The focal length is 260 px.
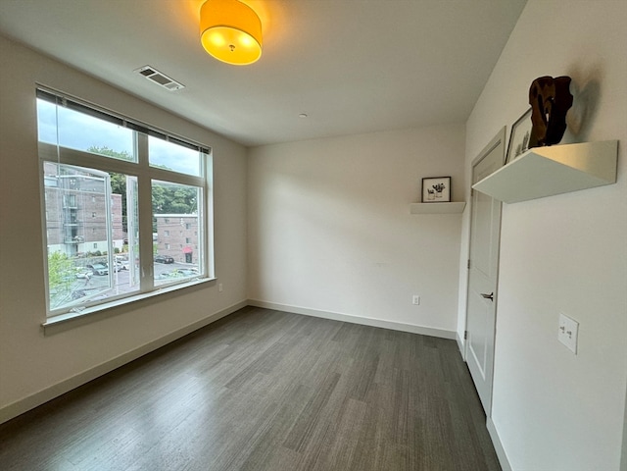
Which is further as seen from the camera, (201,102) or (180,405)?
(201,102)

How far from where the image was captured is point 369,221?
3600 millimetres

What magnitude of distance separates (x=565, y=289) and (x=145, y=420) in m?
2.63

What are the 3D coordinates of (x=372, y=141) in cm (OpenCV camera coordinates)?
(82, -130, 354)

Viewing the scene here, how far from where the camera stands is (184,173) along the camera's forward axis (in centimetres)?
332

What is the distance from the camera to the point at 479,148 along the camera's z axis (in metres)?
2.42

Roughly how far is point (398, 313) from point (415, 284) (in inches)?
18.9

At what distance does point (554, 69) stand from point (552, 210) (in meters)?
0.64

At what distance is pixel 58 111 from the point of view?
213cm

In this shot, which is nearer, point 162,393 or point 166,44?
point 166,44

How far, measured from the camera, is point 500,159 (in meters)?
1.83

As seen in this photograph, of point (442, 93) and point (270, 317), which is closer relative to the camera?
point (442, 93)

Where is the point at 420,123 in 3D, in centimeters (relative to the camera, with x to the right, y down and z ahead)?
(134, -140, 319)

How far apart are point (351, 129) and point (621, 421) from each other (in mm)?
3368

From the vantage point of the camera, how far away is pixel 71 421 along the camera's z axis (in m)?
1.84

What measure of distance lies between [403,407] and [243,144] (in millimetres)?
4061

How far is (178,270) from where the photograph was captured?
3.35 m

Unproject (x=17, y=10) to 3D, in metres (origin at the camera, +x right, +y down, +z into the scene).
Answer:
(-1.80, -1.37, 1.55)

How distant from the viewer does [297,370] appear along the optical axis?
2539 mm

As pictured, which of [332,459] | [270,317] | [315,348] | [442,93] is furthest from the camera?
[270,317]

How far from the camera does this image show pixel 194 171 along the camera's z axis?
3508 millimetres

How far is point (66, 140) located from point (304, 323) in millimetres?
3267

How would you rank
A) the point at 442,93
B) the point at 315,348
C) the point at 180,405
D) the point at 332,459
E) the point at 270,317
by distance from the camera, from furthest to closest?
1. the point at 270,317
2. the point at 315,348
3. the point at 442,93
4. the point at 180,405
5. the point at 332,459
